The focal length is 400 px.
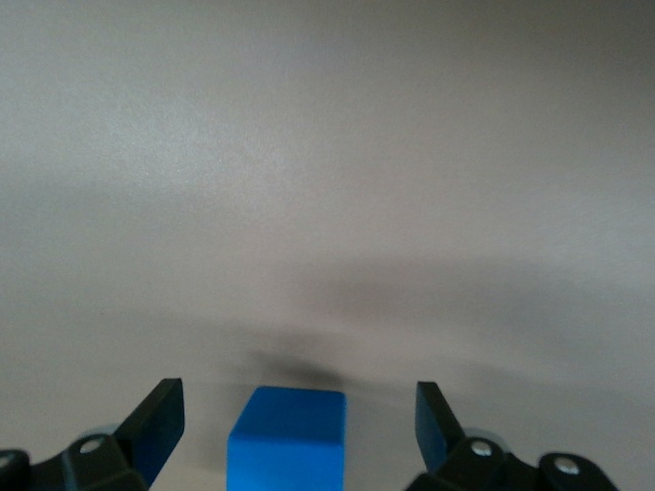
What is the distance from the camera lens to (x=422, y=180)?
198mm

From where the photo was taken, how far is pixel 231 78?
0.655 feet

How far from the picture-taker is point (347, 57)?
0.196m

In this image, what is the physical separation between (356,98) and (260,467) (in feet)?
0.567

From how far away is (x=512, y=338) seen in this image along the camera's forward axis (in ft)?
0.660

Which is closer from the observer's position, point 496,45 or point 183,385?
point 496,45

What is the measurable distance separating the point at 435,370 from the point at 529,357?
1.90 inches

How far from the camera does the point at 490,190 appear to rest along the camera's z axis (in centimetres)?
19.7

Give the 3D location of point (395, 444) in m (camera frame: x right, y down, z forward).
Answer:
(0.035, 0.105, 0.209)

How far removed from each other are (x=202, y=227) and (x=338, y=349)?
95mm

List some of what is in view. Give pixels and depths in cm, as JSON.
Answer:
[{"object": "blue block", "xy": [289, 440], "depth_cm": 16.0}]

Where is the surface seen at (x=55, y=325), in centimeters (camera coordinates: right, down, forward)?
(-15.0, 4.3, 21.4)

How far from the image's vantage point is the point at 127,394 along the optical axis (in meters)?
0.215

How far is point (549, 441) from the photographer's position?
0.204 meters

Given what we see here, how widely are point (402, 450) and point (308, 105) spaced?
0.186 m

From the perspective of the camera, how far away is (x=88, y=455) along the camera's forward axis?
0.099 m
